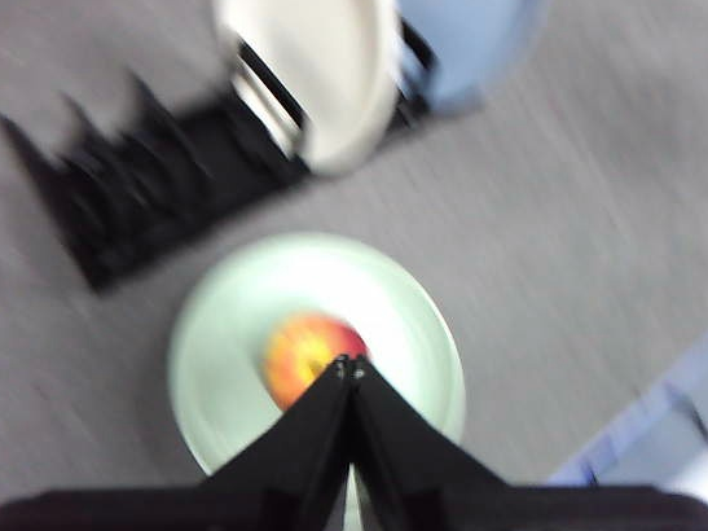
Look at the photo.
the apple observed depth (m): 0.387
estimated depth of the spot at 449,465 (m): 0.085
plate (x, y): 407,321
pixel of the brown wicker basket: Brown wicker basket not found.
